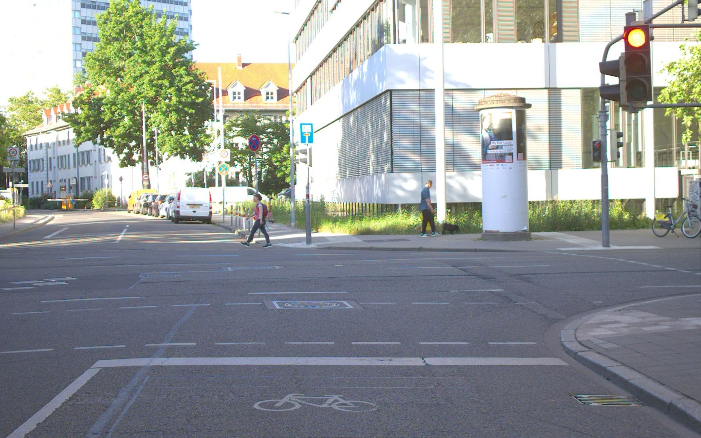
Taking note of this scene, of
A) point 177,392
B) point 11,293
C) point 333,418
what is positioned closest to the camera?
point 333,418

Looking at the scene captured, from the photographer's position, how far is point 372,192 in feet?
182

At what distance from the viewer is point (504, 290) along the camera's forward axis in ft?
62.7

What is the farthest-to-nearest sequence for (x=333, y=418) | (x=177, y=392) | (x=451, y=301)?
(x=451, y=301), (x=177, y=392), (x=333, y=418)

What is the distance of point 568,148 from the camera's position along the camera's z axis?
157ft

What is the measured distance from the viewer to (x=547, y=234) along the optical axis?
3854 centimetres

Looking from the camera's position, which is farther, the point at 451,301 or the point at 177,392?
the point at 451,301

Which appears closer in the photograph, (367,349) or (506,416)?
(506,416)

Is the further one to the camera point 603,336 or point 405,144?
point 405,144

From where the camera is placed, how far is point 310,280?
21.2 meters

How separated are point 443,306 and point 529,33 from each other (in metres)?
37.9

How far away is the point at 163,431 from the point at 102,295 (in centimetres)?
1114

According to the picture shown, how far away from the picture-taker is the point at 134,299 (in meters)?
18.3

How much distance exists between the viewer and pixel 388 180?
1981 inches

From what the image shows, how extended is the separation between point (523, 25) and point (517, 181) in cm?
1314

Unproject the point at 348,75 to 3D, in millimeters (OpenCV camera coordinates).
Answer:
(-6, -7345, 66640)

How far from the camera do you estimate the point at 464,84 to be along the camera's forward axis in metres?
47.1

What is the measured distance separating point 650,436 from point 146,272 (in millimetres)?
17014

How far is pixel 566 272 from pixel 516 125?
45.6 feet

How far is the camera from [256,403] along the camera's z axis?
9.25 m

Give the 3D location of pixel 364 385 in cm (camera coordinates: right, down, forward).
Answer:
(14, 138, 1015)

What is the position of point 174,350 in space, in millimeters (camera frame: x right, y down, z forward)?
(-1708, 1334, 12325)

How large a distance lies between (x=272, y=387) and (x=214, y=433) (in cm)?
189
